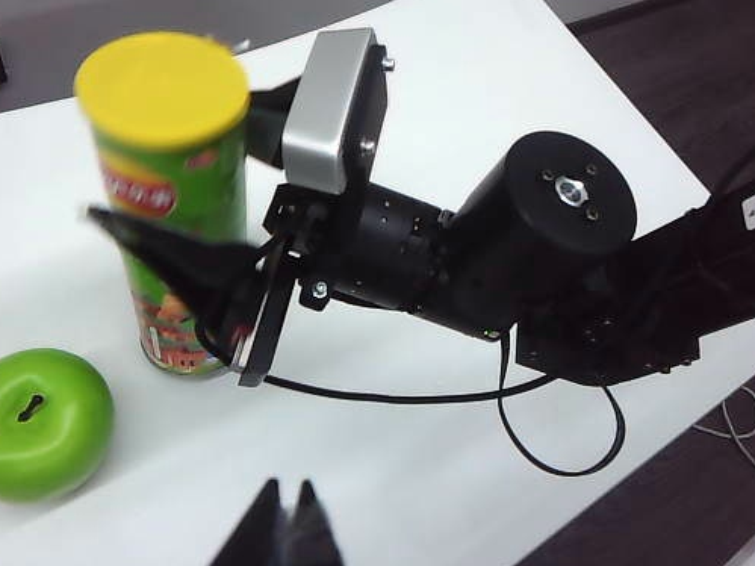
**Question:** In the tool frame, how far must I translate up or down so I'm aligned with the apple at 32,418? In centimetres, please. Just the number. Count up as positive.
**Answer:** -17.4

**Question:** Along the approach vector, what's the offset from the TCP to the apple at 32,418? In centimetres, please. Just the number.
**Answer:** 19.6

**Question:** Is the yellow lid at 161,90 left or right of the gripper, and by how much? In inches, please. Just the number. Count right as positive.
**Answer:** -2.8

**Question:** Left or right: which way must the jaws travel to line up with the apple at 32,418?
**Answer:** left

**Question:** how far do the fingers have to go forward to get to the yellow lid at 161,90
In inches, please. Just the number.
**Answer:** 8.1

